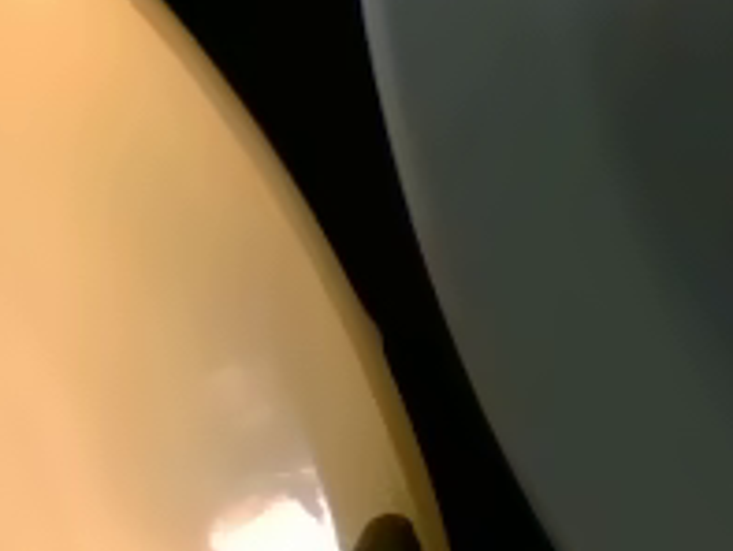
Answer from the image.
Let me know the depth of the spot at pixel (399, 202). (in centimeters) 10.2 centimeters
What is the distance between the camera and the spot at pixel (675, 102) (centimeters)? 9.2 centimeters
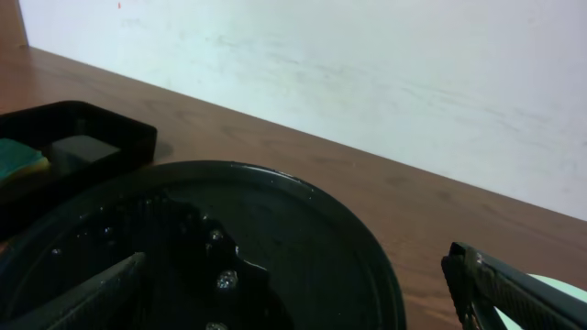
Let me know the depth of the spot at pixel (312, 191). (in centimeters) 41.5 centimeters
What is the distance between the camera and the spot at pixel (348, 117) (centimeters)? 59.3 centimeters
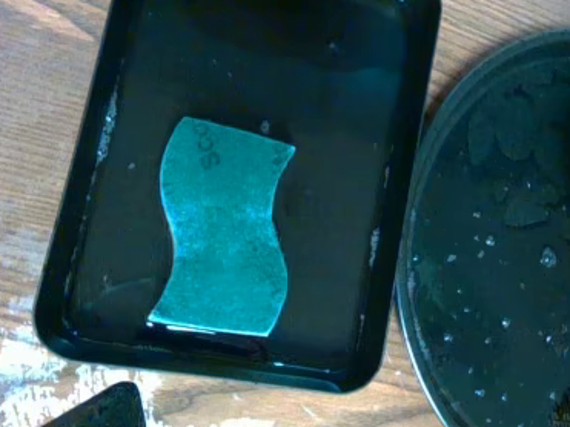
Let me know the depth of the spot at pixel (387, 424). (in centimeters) 32.8 centimeters
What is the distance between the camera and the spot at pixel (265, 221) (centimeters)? 30.8 centimeters
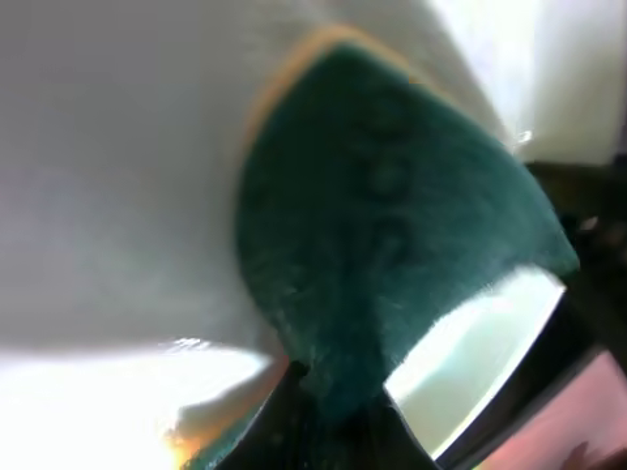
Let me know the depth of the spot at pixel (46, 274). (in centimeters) 7.9 centimeters
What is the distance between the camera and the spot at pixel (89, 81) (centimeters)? 6.8 centimeters
